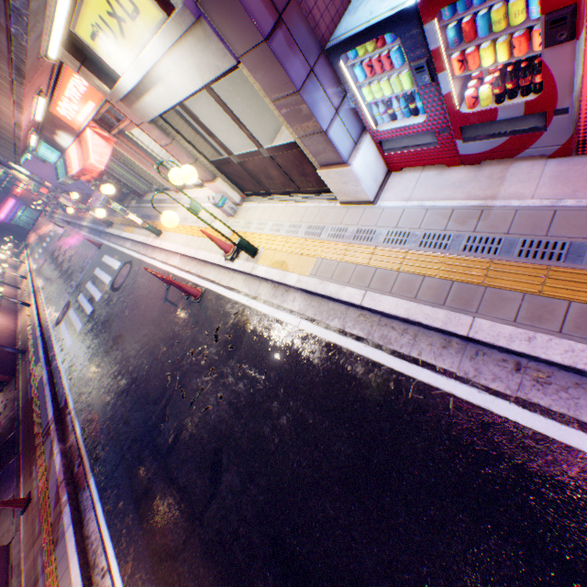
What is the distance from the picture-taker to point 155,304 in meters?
8.74

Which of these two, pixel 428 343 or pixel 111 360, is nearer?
pixel 428 343

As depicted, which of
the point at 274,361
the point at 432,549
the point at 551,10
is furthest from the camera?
the point at 274,361

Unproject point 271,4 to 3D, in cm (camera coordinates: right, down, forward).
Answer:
(-23, -293, 297)

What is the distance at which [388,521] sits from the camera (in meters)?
3.03

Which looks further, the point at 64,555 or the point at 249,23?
the point at 64,555

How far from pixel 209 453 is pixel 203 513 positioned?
80 cm

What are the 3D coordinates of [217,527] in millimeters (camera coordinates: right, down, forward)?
(-1085, 3359, 4207)

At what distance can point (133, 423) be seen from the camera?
6.70 metres

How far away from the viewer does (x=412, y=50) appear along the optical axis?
3008 millimetres

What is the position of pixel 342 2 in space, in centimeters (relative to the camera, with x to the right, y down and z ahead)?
(62, -367, 370)

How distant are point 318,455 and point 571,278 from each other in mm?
3363

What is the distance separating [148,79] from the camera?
14.8ft

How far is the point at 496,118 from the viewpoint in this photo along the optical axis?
3230 mm

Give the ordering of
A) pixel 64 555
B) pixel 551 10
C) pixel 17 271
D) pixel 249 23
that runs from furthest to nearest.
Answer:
pixel 17 271 > pixel 64 555 > pixel 249 23 > pixel 551 10

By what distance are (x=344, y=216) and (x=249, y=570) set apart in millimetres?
5198

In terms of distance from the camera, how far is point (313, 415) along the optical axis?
13.3 ft

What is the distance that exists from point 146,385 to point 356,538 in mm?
5779

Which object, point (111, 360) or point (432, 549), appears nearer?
point (432, 549)

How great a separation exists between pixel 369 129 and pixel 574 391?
3.85 m

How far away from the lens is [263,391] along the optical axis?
15.7ft

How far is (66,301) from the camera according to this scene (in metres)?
15.7

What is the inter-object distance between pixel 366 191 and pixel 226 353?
12.8 ft
